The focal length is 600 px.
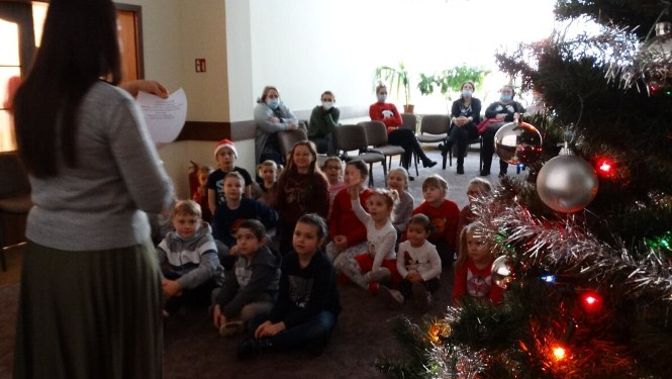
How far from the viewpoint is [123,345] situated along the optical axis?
147 centimetres

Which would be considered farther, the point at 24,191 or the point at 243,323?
the point at 24,191

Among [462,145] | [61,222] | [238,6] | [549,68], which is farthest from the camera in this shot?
[462,145]

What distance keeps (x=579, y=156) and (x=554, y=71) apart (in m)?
0.22

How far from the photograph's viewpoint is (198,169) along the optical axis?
525 cm

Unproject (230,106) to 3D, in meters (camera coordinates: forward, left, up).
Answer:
(5.78, 1.01, 0.80)

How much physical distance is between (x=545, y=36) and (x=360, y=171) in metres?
2.89

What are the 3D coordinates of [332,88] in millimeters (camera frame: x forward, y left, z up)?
(8552, 44, 1444)

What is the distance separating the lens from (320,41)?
8.10 meters

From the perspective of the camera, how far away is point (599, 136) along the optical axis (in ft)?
3.64

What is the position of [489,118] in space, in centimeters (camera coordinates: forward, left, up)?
(771, -198, 91)

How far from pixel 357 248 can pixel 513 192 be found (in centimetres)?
250

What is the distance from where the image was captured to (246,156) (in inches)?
242

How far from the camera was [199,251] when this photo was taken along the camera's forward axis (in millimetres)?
3350

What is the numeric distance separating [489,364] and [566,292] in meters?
0.27

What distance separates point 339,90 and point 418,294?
5.81 meters

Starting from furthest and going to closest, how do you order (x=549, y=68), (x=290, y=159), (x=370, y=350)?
(x=290, y=159) > (x=370, y=350) > (x=549, y=68)

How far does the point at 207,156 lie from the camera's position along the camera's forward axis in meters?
5.96

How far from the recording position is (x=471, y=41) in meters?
9.70

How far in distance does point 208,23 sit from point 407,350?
455 centimetres

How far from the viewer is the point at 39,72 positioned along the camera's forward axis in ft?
4.31

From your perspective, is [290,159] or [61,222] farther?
[290,159]

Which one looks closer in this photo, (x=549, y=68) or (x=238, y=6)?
(x=549, y=68)
